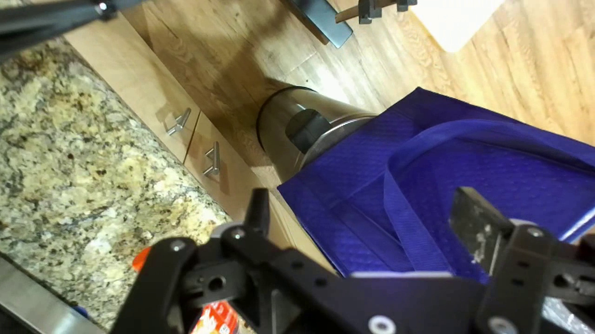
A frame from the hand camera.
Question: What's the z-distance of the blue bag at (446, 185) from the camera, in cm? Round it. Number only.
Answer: 42

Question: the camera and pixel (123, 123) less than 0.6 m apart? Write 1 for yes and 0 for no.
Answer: 1

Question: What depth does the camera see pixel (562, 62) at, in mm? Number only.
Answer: 1468

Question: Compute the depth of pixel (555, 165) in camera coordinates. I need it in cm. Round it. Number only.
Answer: 36

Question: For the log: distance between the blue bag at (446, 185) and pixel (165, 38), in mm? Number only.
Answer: 1005

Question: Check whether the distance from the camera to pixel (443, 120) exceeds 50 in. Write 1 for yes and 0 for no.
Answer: 0

